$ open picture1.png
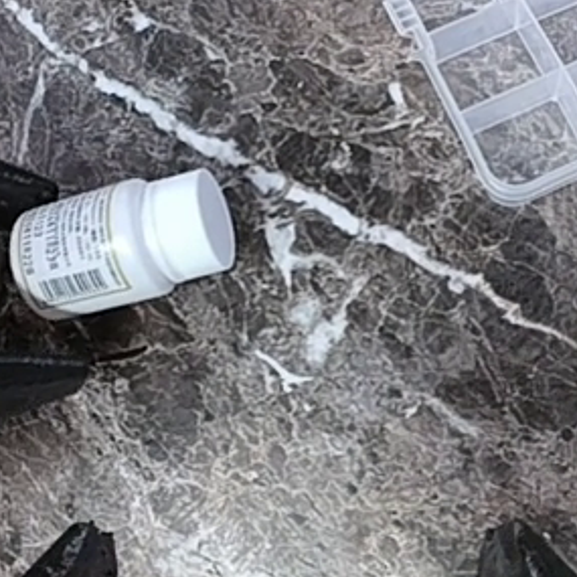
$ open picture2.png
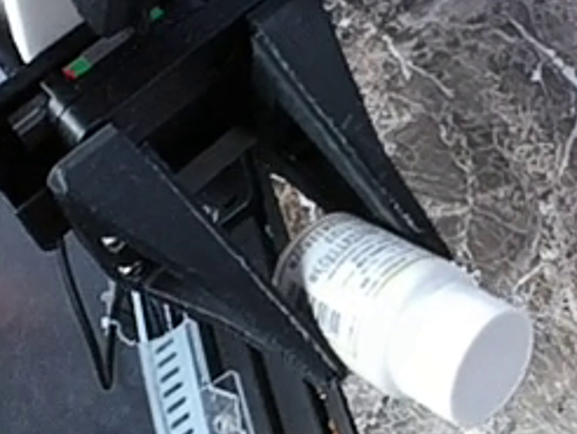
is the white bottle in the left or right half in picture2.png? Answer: right
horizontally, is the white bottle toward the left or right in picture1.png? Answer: left
